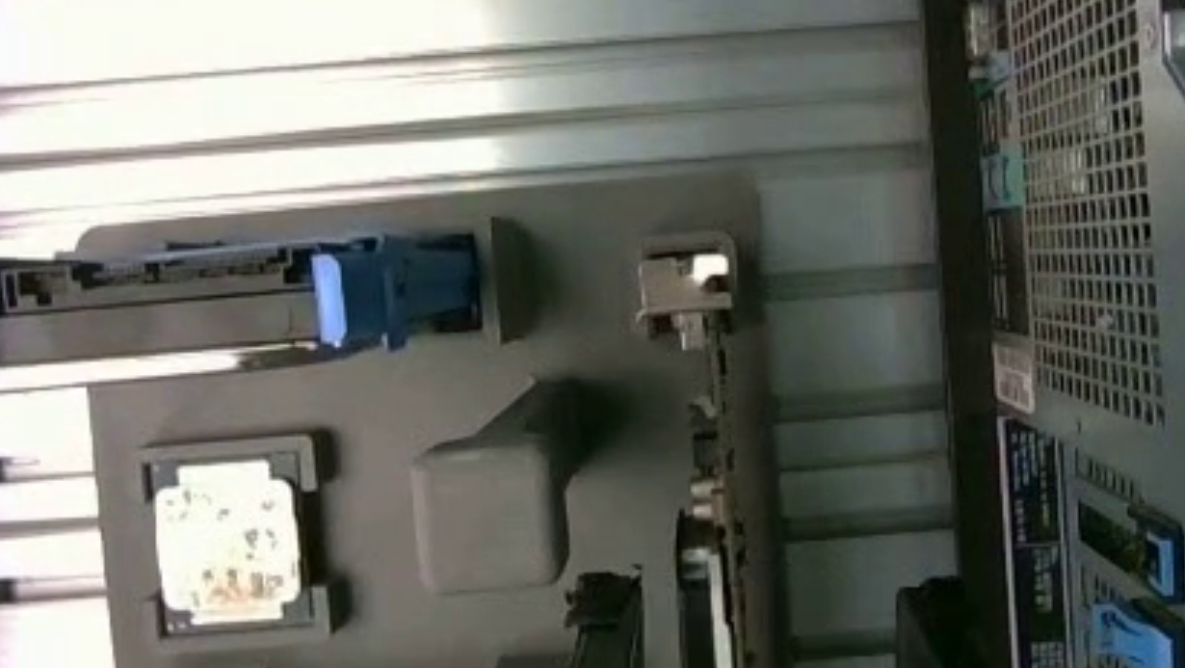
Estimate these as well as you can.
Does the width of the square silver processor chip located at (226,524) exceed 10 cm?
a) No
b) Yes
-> a) No
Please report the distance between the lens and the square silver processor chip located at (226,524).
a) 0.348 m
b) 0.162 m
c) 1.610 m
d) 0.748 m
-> a) 0.348 m
